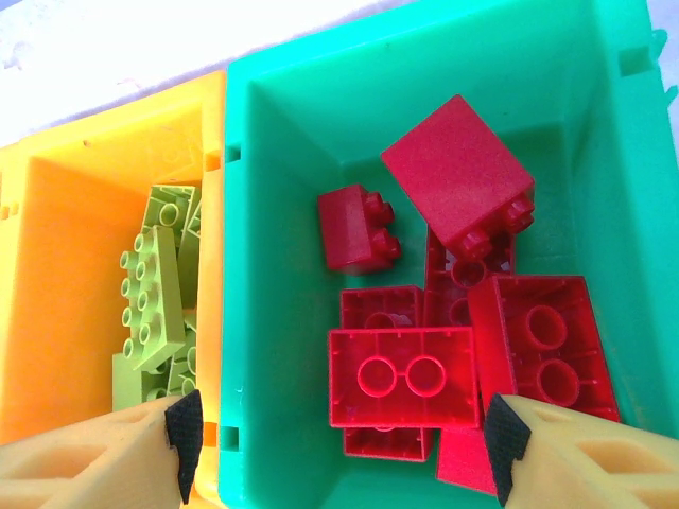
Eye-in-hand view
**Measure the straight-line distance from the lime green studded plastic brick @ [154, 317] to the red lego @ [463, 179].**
14.5 cm

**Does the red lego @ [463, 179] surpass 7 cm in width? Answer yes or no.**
no

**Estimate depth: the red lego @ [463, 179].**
12.8 cm

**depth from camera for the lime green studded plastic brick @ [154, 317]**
18.8 cm

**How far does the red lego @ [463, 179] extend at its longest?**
4.5 cm

